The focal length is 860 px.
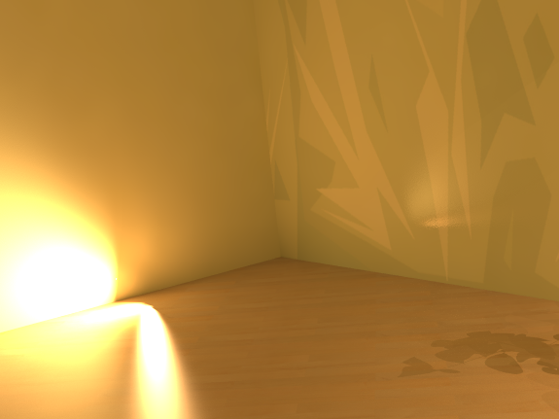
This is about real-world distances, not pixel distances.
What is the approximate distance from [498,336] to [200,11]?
1951 millimetres

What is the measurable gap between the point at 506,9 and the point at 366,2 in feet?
2.15

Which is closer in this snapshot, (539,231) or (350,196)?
(539,231)

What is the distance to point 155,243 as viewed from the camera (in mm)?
3656

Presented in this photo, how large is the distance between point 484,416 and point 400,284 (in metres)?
1.32

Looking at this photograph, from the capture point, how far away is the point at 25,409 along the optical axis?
7.90 feet

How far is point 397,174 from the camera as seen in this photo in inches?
134

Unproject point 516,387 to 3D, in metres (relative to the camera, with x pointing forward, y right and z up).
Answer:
(2.20, 0.61, -0.46)

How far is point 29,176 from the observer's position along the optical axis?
3.30 m

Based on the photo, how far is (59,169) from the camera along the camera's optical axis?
3372mm

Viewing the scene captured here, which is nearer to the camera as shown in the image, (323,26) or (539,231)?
(539,231)

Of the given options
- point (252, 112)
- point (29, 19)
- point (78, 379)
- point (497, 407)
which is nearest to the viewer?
point (497, 407)

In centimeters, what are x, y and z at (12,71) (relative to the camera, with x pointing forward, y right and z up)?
(324, -100, 52)

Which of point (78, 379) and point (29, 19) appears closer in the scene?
point (78, 379)

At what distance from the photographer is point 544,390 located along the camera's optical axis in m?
2.17

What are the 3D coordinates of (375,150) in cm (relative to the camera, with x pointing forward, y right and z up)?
(346, 38, 24)

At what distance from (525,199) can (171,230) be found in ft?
4.96

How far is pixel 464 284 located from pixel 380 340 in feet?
2.17

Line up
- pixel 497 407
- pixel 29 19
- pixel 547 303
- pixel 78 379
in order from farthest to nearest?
pixel 29 19 → pixel 547 303 → pixel 78 379 → pixel 497 407

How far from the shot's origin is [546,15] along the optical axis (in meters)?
2.76

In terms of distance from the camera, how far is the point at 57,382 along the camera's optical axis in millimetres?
2612

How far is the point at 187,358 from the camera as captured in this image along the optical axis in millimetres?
2715

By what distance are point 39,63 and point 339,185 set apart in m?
1.31
